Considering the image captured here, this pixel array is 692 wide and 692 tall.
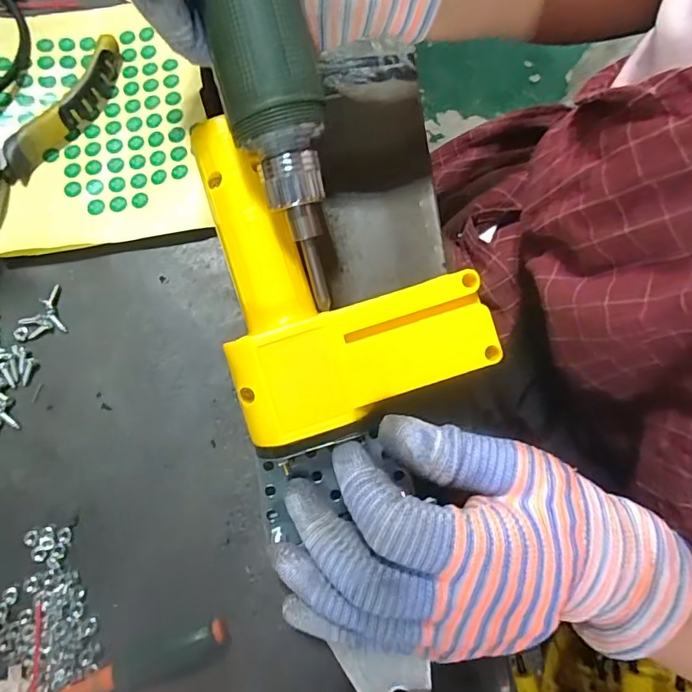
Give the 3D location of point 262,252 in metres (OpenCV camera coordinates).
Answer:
(-0.038, -0.042, 0.214)

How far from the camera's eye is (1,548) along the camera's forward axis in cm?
23.5

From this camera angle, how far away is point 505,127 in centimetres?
38.7

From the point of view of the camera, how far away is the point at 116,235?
25.2 centimetres

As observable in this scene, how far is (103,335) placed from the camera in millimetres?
255

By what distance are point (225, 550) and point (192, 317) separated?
120 millimetres

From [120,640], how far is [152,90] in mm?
290

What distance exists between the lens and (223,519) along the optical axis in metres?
0.25

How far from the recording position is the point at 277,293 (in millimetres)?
214

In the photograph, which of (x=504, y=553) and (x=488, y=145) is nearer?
(x=504, y=553)

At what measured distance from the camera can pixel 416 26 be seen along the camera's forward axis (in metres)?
0.21

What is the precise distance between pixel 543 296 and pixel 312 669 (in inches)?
8.10

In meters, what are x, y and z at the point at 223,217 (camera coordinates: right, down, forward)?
(-0.056, -0.059, 0.217)

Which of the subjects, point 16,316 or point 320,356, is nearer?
point 320,356

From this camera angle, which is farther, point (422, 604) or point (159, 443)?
point (159, 443)

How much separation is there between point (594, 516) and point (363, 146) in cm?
21.6

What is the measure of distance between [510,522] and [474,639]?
4.7 centimetres

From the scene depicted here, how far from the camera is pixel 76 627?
0.758 feet

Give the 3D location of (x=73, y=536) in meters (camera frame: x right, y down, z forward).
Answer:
(-0.136, 0.094, 0.239)

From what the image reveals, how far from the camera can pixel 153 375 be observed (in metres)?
0.26

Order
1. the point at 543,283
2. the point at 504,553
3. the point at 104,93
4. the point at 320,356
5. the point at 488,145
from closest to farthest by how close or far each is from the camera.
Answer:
the point at 504,553, the point at 320,356, the point at 543,283, the point at 104,93, the point at 488,145

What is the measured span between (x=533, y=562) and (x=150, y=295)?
214mm

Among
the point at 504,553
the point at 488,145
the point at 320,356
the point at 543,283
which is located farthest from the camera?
the point at 488,145
